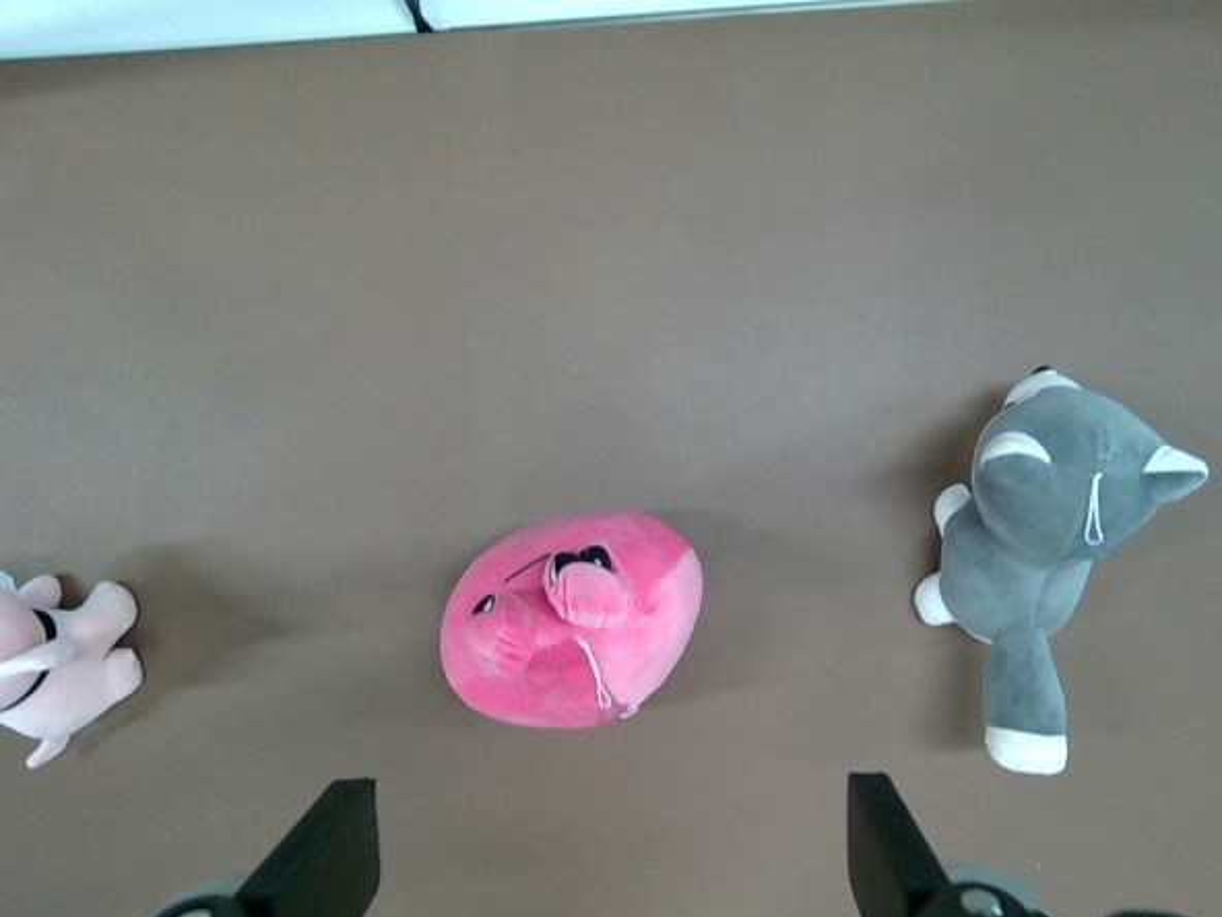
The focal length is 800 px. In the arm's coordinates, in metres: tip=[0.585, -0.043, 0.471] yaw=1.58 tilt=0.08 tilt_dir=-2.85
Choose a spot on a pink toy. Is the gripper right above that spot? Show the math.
Pink toy: at (566, 624)
Spot straight below the gripper: (655, 568)
Gap right in the picture ≈ -0.052 m
Gap up in the picture ≈ -0.029 m
Picture right, in the arm's axes = (cos(yaw), sin(yaw)) = (cos(1.58), sin(1.58)) = (-0.009, 1.000)
Picture up, in the arm's axes = (-sin(yaw), cos(yaw)) = (-1.000, -0.009)
Move = gap right * picture right + gap up * picture up = -0.052 * (-0.009, 1.000) + (-0.029) * (-1.000, -0.009) = (0.029, -0.052) m
Goal = tip + move = (0.585, -0.043) + (0.029, -0.052) = (0.614, -0.095) m
Length of the move = sqrt(0.029^2 + (-0.052)^2) = 0.060 m
Lined up (within 0.02 m)? 0.060 >= 0.02, so no
